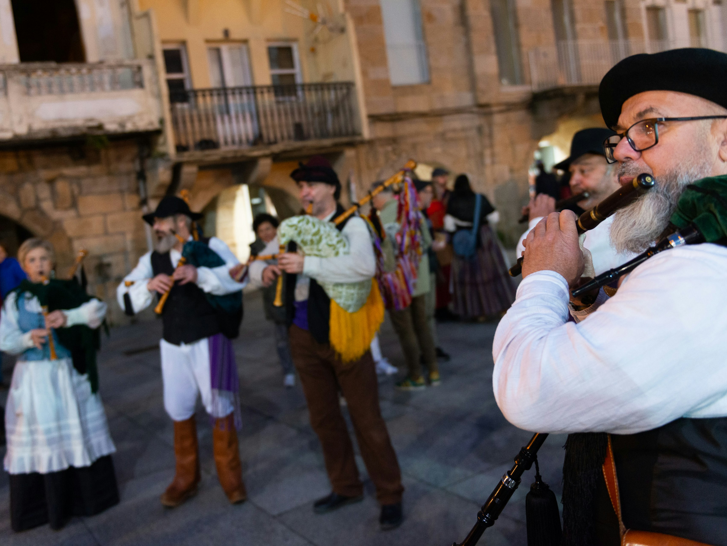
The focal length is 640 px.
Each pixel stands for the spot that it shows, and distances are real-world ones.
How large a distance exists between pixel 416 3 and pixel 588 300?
13.3 m

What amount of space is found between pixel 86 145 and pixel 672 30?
45.3 ft

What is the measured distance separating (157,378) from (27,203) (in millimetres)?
5493

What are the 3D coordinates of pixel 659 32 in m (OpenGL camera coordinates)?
(7.43, 6.02, -16.09)

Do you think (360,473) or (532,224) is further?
(360,473)

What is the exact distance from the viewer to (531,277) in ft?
4.41

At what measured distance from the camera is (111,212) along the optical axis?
11.8 m

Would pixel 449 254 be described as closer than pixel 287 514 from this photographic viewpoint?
No

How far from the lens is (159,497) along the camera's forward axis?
4305 millimetres

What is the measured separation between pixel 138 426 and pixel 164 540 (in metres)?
2.35

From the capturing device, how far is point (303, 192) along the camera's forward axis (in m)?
3.95

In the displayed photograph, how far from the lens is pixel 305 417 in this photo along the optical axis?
5602 millimetres

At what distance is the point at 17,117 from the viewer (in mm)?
9995

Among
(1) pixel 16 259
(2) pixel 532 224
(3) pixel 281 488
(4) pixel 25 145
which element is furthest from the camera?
(4) pixel 25 145

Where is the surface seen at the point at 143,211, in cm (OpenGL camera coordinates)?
(-412, 116, -1194)

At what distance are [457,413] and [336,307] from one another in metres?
1.99

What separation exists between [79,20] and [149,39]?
1528 mm

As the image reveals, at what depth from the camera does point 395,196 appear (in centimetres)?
621

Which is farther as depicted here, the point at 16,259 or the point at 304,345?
the point at 16,259

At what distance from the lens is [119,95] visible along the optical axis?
10662mm

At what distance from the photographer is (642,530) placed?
1.29 meters

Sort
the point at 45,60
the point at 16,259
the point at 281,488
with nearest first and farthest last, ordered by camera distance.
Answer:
the point at 281,488, the point at 16,259, the point at 45,60

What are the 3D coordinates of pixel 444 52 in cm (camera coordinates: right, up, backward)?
(173, 472, -1370)
